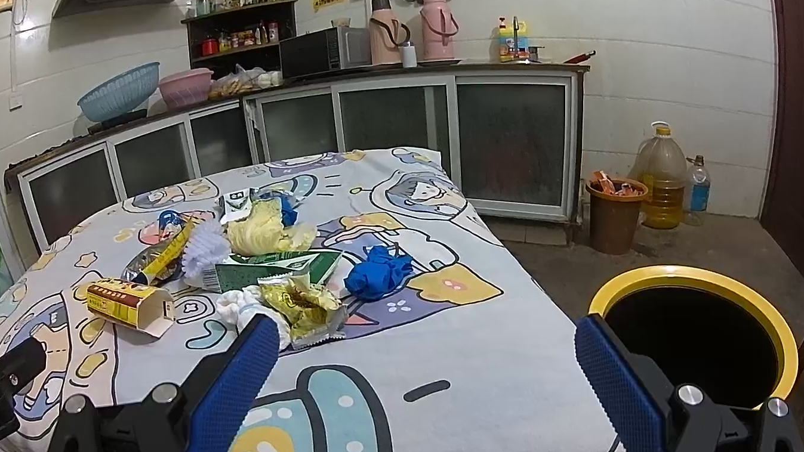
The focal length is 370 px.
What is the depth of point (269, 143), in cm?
194.3
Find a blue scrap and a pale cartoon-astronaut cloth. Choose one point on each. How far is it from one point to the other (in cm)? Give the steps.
Blue scrap: pixel (376, 277), depth ≈ 33.0 cm
Pale cartoon-astronaut cloth: pixel (452, 412), depth ≈ 20.6 cm
Difference across the image ≈ 9.1 cm
Depth difference = 33.0 - 20.6 = 12.4 cm
Straight-line distance = √(difference across the image² + depth difference²) = √(9.1² + 12.4²) = 15.4 cm
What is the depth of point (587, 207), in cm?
148.9
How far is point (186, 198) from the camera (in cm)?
66.6
